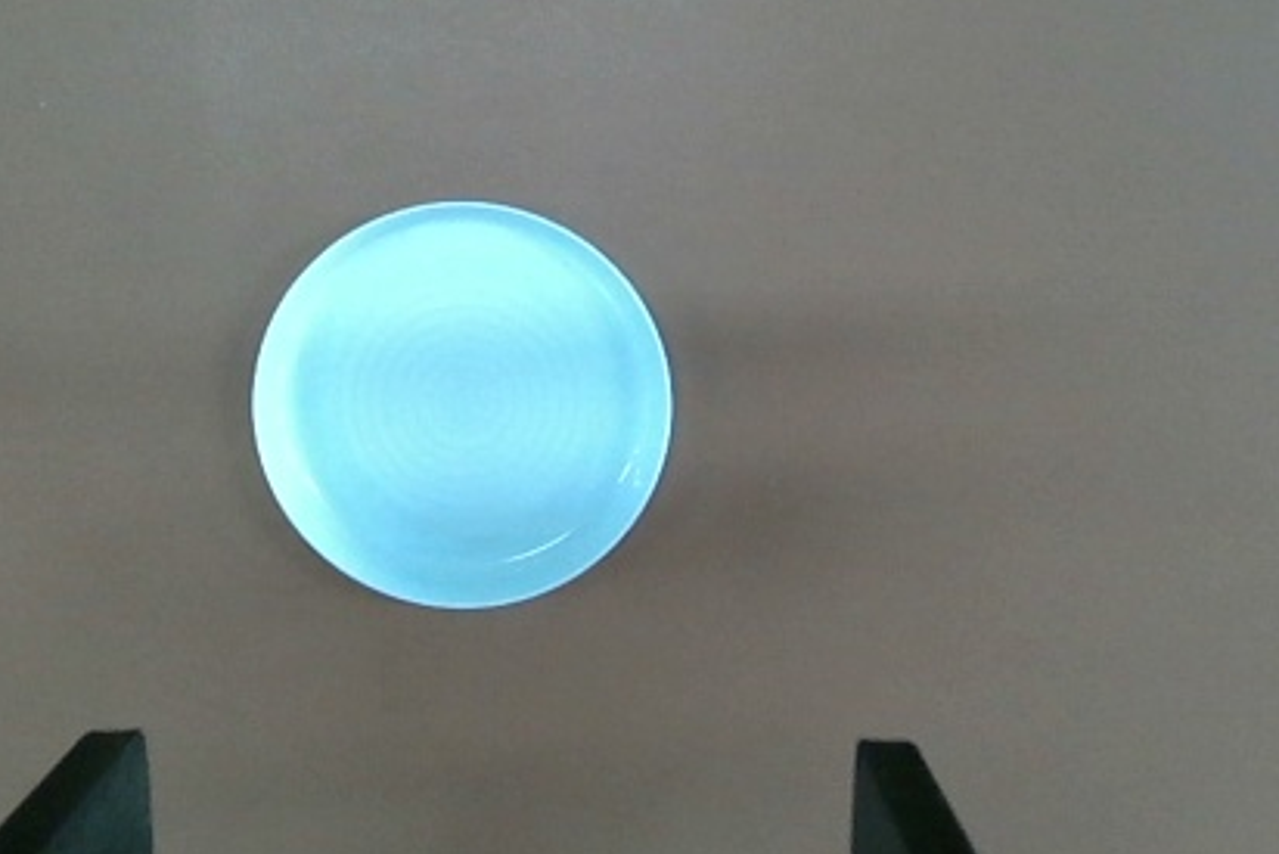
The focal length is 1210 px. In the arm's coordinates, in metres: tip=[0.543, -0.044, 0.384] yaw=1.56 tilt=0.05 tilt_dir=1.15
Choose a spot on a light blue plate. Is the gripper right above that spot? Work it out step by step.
Light blue plate: at (464, 389)
Spot straight below the gripper: (518, 348)
Gap right in the image ≈ -0.025 m
Gap up in the image ≈ -0.018 m
Image right, in the arm's axes = (cos(yaw), sin(yaw)) = (cos(1.56), sin(1.56)) = (0.011, 1.000)
Image up, in the arm's axes = (-sin(yaw), cos(yaw)) = (-1.000, 0.011)
Move = gap right × image right + gap up × image up = -0.025 × (0.011, 1.000) + (-0.018) × (-1.000, 0.011) = (0.018, -0.025) m
Target = tip + move = (0.543, -0.044) + (0.018, -0.025) = (0.561, -0.069) m
Length of the move = √(0.018² + (-0.025)²) = 0.031 m
Lined up (within 0.02 m)? 0.031 ≥ 0.02, so no
